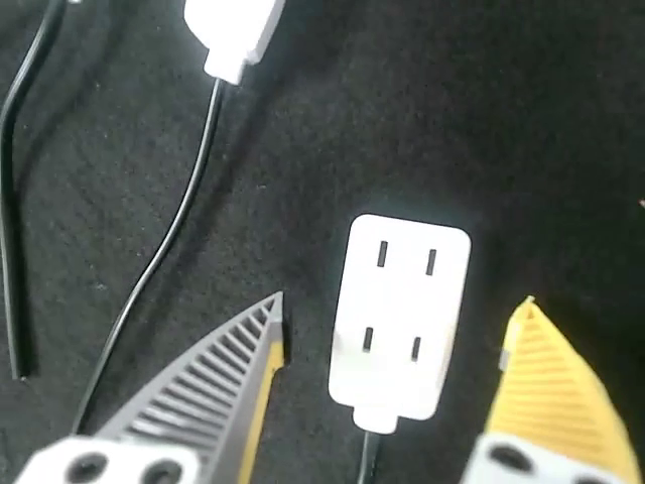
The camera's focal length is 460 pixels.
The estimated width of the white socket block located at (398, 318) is 3 cm.
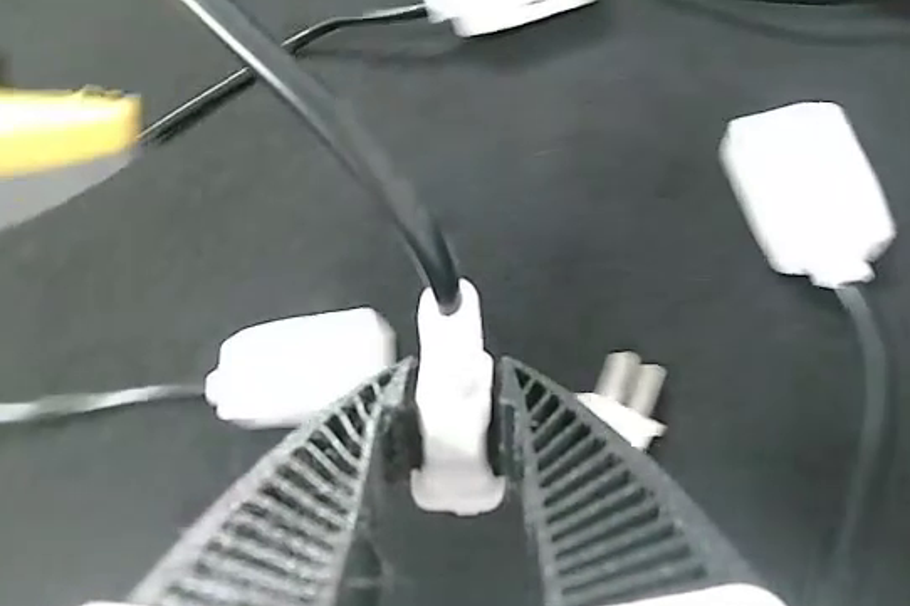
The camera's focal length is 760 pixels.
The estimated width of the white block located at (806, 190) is 4 cm.
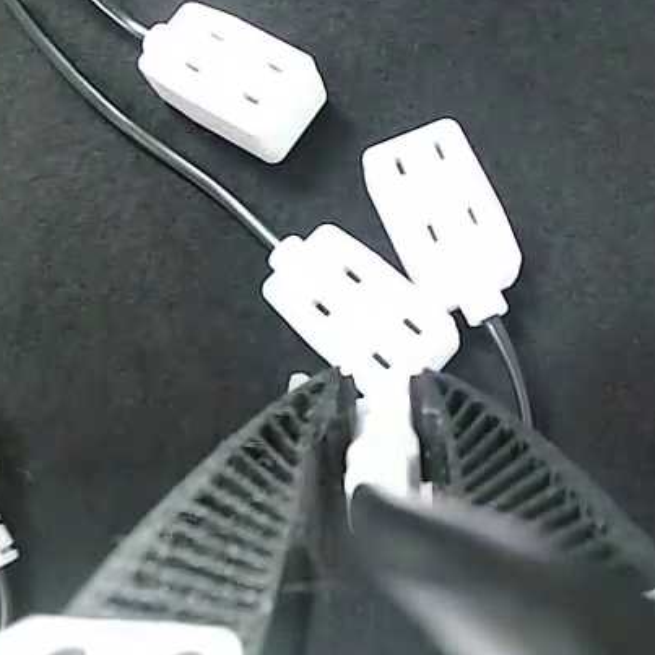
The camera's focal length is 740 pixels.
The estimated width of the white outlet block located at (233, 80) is 3 cm.
